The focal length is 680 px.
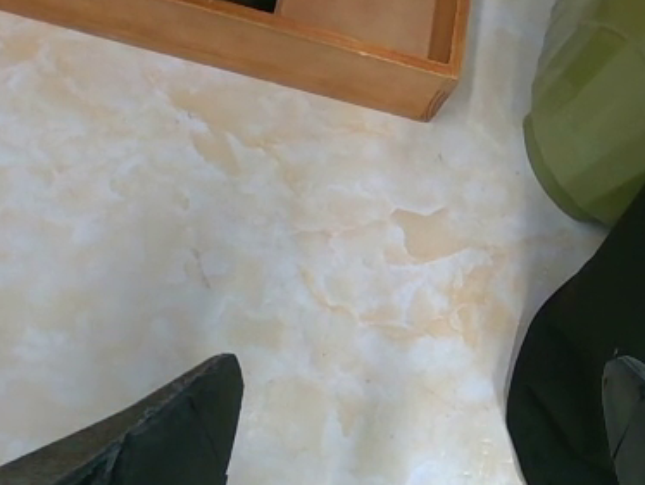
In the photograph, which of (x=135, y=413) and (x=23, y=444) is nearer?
(x=135, y=413)

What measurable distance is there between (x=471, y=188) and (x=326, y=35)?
0.111m

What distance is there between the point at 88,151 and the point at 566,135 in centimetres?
22.7

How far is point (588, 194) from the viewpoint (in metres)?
0.329

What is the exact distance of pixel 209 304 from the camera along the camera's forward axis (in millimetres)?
323

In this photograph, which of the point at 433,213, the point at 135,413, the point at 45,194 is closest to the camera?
the point at 135,413

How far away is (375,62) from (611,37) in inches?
4.22

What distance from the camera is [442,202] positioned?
0.355 metres

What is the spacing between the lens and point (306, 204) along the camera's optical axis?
0.343 meters

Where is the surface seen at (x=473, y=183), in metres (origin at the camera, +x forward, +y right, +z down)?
(0.361, 0.082, -0.032)

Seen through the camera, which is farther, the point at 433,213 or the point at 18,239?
the point at 433,213

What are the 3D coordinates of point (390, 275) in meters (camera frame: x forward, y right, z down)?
(0.340, 0.035, 0.017)

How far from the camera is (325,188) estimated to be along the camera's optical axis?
0.347 m

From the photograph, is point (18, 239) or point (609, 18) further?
point (18, 239)

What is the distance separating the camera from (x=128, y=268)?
322 mm

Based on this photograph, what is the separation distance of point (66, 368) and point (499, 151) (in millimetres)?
242

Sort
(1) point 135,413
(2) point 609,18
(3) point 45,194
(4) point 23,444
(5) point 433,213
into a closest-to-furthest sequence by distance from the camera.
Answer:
1. (1) point 135,413
2. (2) point 609,18
3. (4) point 23,444
4. (3) point 45,194
5. (5) point 433,213

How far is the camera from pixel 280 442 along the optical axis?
1.021 feet

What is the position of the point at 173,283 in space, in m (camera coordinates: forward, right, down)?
(0.323, -0.068, 0.020)

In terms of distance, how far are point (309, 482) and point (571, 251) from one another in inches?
7.34

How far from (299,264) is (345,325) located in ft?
0.122

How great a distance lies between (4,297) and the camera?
1.021 ft

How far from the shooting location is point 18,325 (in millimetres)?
309
